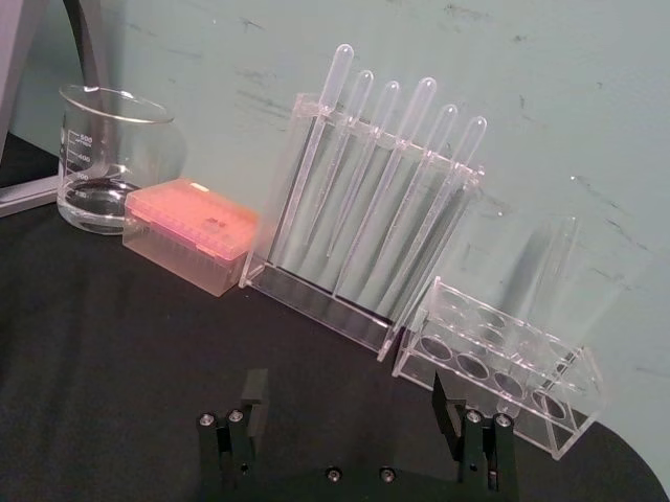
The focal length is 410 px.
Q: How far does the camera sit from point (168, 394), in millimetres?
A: 268mm
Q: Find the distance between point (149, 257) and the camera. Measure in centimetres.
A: 38.4cm
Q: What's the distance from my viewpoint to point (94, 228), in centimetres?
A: 38.6cm
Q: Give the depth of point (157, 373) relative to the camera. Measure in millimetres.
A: 279mm
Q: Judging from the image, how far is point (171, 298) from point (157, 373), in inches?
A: 3.3in
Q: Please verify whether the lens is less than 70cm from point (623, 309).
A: yes
